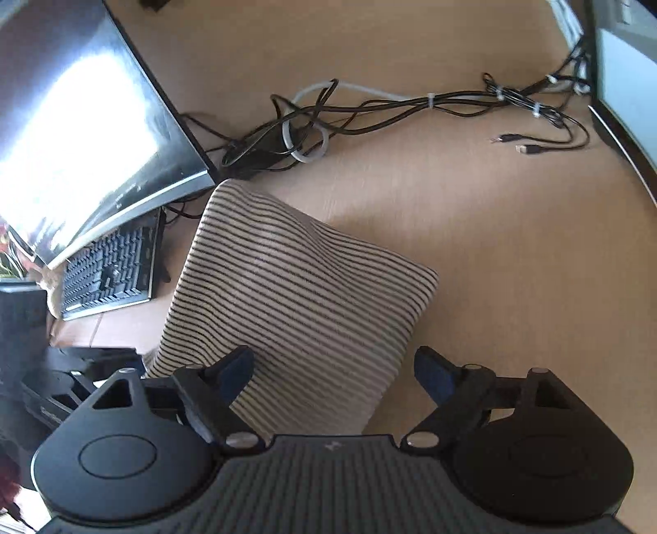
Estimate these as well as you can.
| pixel <269, 230> depth from viewpoint | 14 cm |
| pixel <535, 322> depth from viewpoint | 15 cm |
| pixel <263, 248> depth from viewpoint | 14 cm |
| pixel <400, 217> depth from viewpoint | 24 cm |
| pixel <315, 216> depth from viewpoint | 29 cm |
| pixel <425, 174> depth from viewpoint | 26 cm |
| pixel <454, 219> observed depth | 22 cm |
| pixel <535, 322> / pixel <425, 174> distance | 17 cm |
